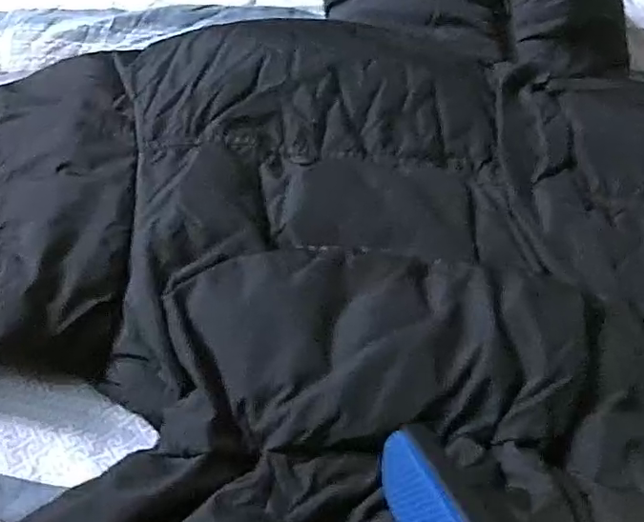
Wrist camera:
Under 0.5 m from the camera, point (x=615, y=503)? Reply YES or NO.
YES
Can you tell if point (x=28, y=466) is more than 0.3 m away from the camera? Reply YES or NO.
NO
How far into the scene is point (x=233, y=403), counting from the camera? Roughly is fine. Tell me briefly.
0.20 m, roughly.
What's the z-distance of point (x=188, y=420) from the camera? Roughly is fine. Answer in a sentence.
I'd estimate 0.20 m.
Looking at this photo, what's the depth of point (x=431, y=220)? Roughly is fine. Tell me briefly.
Around 0.29 m.
